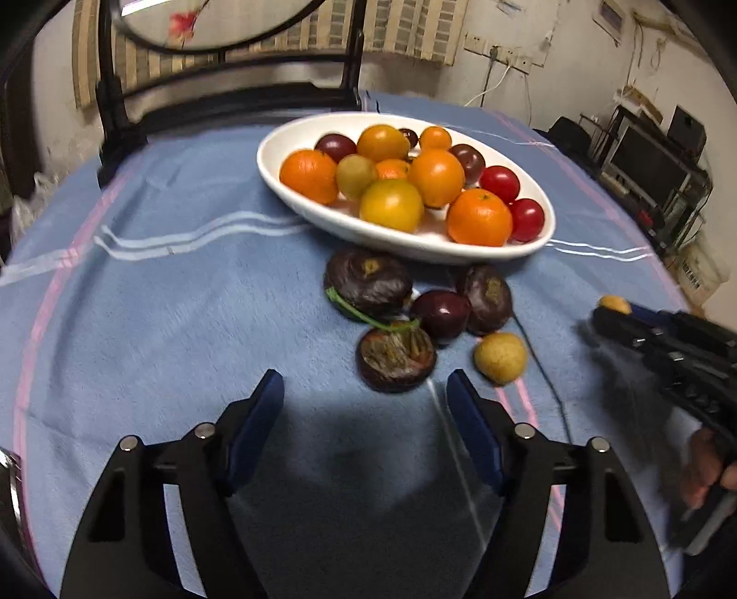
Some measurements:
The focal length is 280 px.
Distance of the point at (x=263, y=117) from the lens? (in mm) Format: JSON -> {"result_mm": 336}
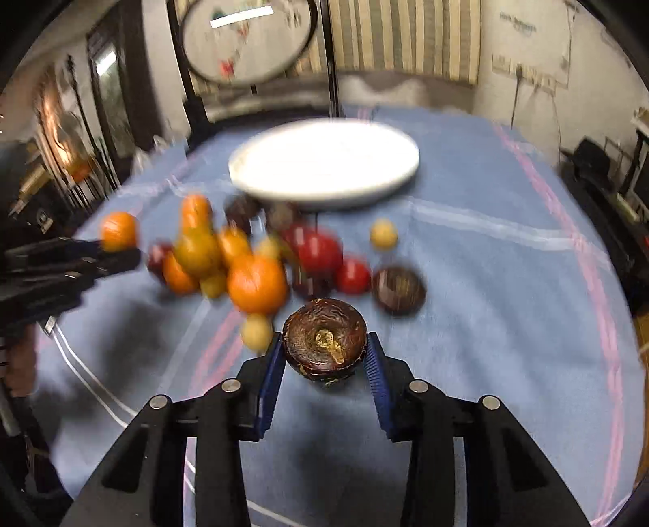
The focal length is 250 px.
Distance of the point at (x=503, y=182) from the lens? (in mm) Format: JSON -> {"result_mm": 281}
